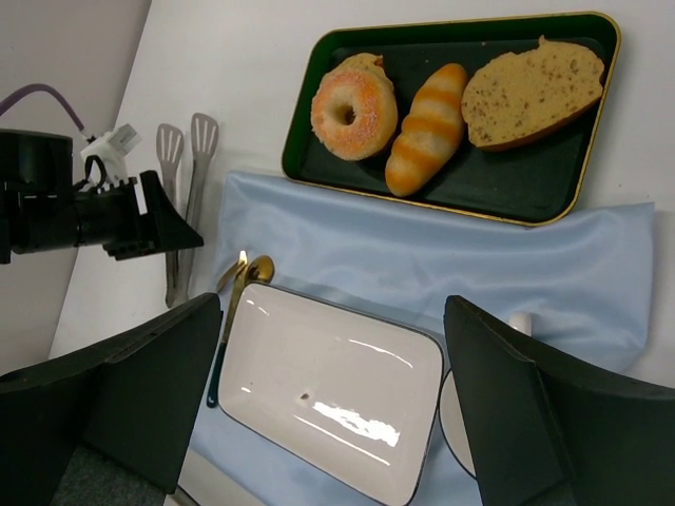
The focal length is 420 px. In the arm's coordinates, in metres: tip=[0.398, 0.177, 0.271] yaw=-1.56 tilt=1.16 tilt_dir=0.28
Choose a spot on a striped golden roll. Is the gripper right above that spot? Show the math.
Striped golden roll: pixel (427, 141)
Where the gripper would land: (492, 324)
Error right in the image ~ -0.038 m
Error up in the image ~ 0.163 m
Image right, in the arm's axes = (cos(yaw), sin(yaw)) = (cos(-1.56), sin(-1.56)) = (0.011, -1.000)
Image up, in the arm's axes = (-sin(yaw), cos(yaw)) = (1.000, 0.011)
Move = error right * image right + error up * image up = -0.038 * (0.011, -1.000) + 0.163 * (1.000, 0.011) = (0.163, 0.040) m
Goal = tip + move = (0.398, 0.177) + (0.163, 0.040) = (0.561, 0.217) m
Length of the move = sqrt(0.163**2 + 0.040**2) = 0.168 m
Lined up (within 0.02 m)? 0.168 >= 0.02, so no
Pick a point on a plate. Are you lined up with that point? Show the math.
Plate: pixel (335, 384)
Where the gripper would land: (492, 324)
Error right in the image ~ -0.155 m
Error up in the image ~ -0.055 m
Image right, in the arm's axes = (cos(yaw), sin(yaw)) = (cos(-1.56), sin(-1.56)) = (0.011, -1.000)
Image up, in the arm's axes = (-sin(yaw), cos(yaw)) = (1.000, 0.011)
Move = error right * image right + error up * image up = -0.155 * (0.011, -1.000) + (-0.055) * (1.000, 0.011) = (-0.057, 0.154) m
Goal = tip + move = (0.398, 0.177) + (-0.057, 0.154) = (0.341, 0.331) m
Length of the move = sqrt((-0.057)**2 + 0.154**2) = 0.164 m
Lined up (within 0.02 m)? 0.164 >= 0.02, so no
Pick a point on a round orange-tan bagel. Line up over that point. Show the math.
Round orange-tan bagel: pixel (354, 115)
Where the gripper would land: (492, 324)
Error right in the image ~ -0.115 m
Error up in the image ~ 0.213 m
Image right, in the arm's axes = (cos(yaw), sin(yaw)) = (cos(-1.56), sin(-1.56)) = (0.011, -1.000)
Image up, in the arm's axes = (-sin(yaw), cos(yaw)) = (1.000, 0.011)
Move = error right * image right + error up * image up = -0.115 * (0.011, -1.000) + 0.213 * (1.000, 0.011) = (0.212, 0.117) m
Goal = tip + move = (0.398, 0.177) + (0.212, 0.117) = (0.610, 0.294) m
Length of the move = sqrt(0.212**2 + 0.117**2) = 0.242 m
Lined up already (within 0.02 m)? 0.242 >= 0.02, so no
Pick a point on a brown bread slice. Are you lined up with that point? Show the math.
Brown bread slice: pixel (528, 94)
Where the gripper would land: (492, 324)
Error right in the image ~ 0.049 m
Error up in the image ~ 0.186 m
Image right, in the arm's axes = (cos(yaw), sin(yaw)) = (cos(-1.56), sin(-1.56)) = (0.011, -1.000)
Image up, in the arm's axes = (-sin(yaw), cos(yaw)) = (1.000, 0.011)
Move = error right * image right + error up * image up = 0.049 * (0.011, -1.000) + 0.186 * (1.000, 0.011) = (0.187, -0.047) m
Goal = tip + move = (0.398, 0.177) + (0.187, -0.047) = (0.585, 0.130) m
Length of the move = sqrt(0.187**2 + (-0.047)**2) = 0.193 m
Lined up (within 0.02 m)? 0.193 >= 0.02, so no
